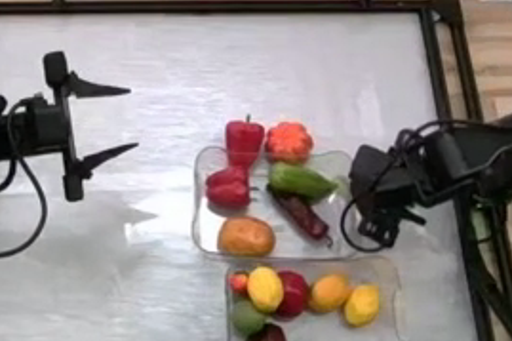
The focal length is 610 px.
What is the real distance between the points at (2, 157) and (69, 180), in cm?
8.6
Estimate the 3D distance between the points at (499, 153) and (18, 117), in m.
0.58
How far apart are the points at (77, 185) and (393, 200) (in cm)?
40.2
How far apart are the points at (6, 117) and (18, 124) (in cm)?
2.3
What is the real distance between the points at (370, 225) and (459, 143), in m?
0.20
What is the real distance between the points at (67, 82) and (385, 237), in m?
0.50
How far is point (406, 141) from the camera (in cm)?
92.5
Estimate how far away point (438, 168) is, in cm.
75.2
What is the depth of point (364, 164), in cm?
88.8
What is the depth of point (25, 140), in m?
0.73
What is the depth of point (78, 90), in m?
0.74
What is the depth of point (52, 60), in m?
0.74
